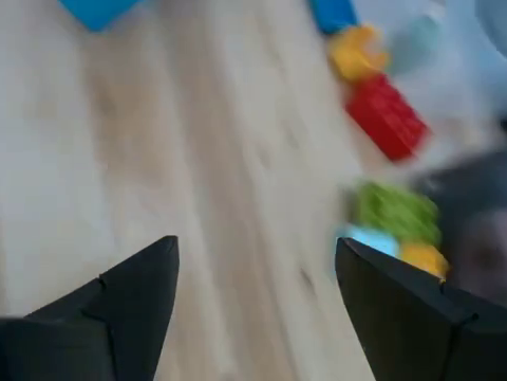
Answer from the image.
[request] If the red block seen at column 379, row 110 is the target, which direction of camera turn would correct the aim, left or right?
[reply] Right
[request] Which half of the photo, left or right, would you crop off to get rid of the red block seen at column 379, row 110?
[reply] Right
[request] If you cut the picture in two and binned the half with the yellow block seen at column 358, row 56, which half, left or right, did you bin?
[reply] Right
[request] If I draw an arrow from the yellow block seen at column 358, row 56 to the gripper, does it point right or left?
[reply] Left
